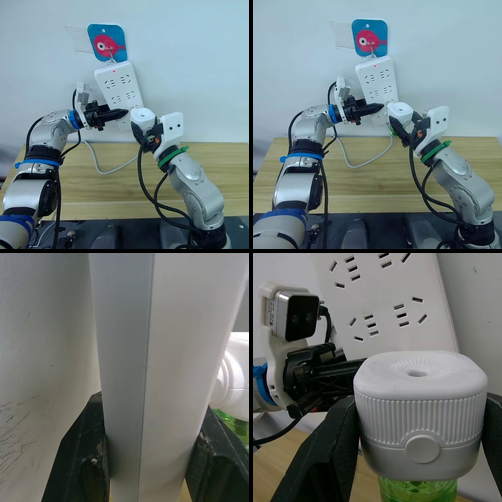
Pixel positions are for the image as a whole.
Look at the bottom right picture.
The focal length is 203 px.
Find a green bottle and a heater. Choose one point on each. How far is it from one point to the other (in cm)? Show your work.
Green bottle: pixel (417, 490), depth ~ 8.9 cm
Heater: pixel (419, 403), depth ~ 7.1 cm
Offset across the image ~ 4.1 cm
Depth offset = 8.9 - 7.1 = 1.8 cm
Distance = sqrt(offset across the image**2 + depth offset**2) = sqrt(4.1**2 + 1.8**2) = 4.5 cm
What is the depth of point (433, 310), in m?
0.155
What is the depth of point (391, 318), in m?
0.160
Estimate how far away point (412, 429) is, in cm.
7.4
